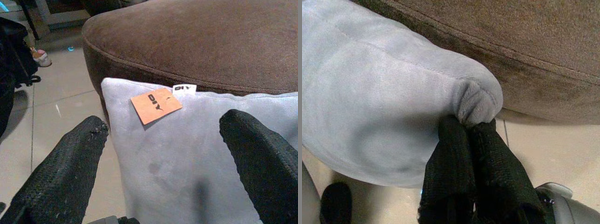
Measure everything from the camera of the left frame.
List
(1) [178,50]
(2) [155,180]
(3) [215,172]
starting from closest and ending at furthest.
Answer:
1. (3) [215,172]
2. (2) [155,180]
3. (1) [178,50]

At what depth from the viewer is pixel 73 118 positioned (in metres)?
0.77

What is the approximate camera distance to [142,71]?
0.30 metres

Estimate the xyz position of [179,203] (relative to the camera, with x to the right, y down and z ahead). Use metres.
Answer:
(0.035, 0.106, 0.222)

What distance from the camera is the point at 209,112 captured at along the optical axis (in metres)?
0.22

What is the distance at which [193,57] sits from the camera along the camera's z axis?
27.4cm

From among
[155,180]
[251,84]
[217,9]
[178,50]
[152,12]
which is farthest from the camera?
[152,12]

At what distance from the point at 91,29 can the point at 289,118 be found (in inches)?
15.08

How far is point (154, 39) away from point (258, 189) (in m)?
0.28

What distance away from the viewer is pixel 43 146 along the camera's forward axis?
68.0cm

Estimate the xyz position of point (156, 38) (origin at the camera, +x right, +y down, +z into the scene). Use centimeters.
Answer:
(1.2, -12.0, 30.8)

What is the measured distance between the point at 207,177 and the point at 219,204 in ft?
0.12

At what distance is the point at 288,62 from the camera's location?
251mm

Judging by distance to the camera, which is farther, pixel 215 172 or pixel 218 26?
pixel 218 26

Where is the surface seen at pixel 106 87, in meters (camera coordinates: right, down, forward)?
(-0.063, -0.036, 0.275)

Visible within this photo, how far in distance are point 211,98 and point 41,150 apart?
64.8 centimetres

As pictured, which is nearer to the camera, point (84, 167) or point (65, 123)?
point (84, 167)

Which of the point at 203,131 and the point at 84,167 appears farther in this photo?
the point at 203,131

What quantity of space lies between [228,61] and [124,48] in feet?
0.56

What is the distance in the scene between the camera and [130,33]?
334 millimetres

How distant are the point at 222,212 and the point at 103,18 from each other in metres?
0.41

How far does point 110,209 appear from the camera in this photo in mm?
498

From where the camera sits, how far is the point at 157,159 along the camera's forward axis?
22.0 cm
